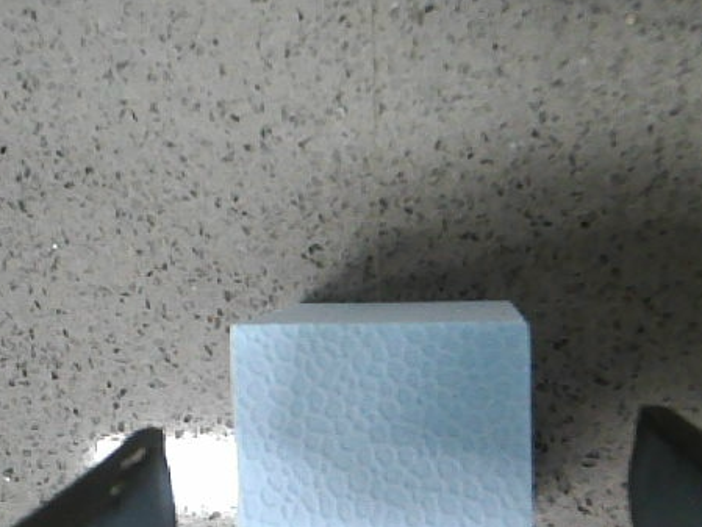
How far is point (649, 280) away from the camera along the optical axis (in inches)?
7.94

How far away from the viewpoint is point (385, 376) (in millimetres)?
153

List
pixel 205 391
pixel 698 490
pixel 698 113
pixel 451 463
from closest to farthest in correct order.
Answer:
pixel 698 490, pixel 451 463, pixel 698 113, pixel 205 391

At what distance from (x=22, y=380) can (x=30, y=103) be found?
8.0 centimetres

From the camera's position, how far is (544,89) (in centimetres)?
20.6

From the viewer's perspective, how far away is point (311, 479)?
0.510 ft

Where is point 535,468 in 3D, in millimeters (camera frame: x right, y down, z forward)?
(50, 56, 207)

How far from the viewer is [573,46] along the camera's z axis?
0.205 meters

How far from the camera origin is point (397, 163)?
213 mm

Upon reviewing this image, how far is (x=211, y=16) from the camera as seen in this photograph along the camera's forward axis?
0.727 ft

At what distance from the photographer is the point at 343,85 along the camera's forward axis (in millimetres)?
215

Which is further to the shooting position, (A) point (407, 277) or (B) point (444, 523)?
(A) point (407, 277)

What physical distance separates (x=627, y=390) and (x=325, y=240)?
0.092 meters

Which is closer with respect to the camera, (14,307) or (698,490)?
(698,490)

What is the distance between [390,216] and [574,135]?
5.5 centimetres

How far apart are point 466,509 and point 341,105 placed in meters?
0.116

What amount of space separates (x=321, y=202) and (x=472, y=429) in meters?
0.088

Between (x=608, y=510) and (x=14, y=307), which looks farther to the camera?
(x=14, y=307)

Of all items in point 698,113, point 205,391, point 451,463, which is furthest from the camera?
point 205,391

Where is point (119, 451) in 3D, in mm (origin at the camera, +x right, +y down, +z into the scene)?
(-31, 25, 106)

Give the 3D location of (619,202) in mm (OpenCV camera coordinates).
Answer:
(72, -16, 203)

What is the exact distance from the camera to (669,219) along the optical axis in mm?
201

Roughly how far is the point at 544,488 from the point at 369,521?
0.073m
